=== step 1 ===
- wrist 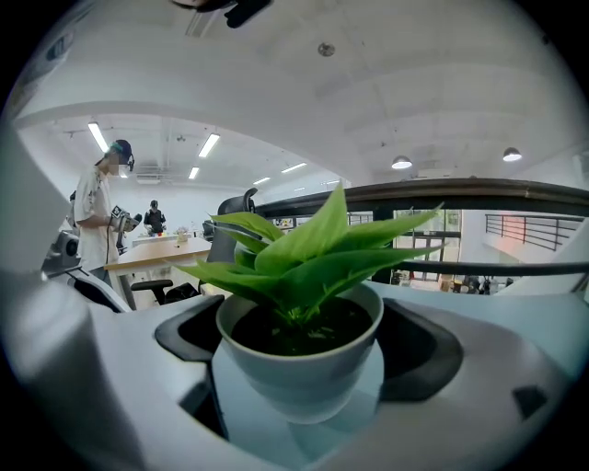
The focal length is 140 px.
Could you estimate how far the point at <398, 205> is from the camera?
Approx. 0.33 m
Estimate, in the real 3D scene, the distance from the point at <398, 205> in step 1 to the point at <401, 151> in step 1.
Approx. 5.18 m
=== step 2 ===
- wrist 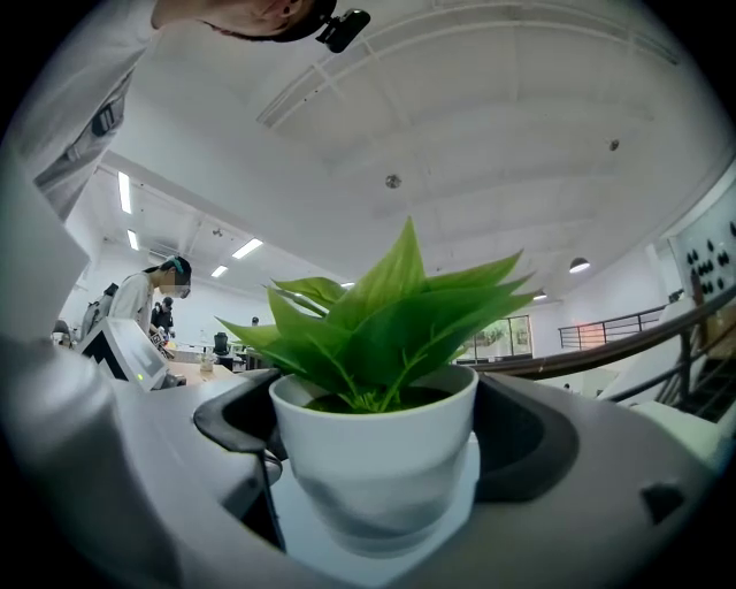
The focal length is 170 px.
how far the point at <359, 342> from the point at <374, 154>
Approx. 2.82 m
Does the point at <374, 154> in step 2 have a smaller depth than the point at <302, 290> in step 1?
No
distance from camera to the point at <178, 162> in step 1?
Approx. 3.64 m
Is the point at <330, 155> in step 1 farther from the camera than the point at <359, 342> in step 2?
Yes
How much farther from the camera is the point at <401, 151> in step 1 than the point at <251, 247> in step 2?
0.64 m
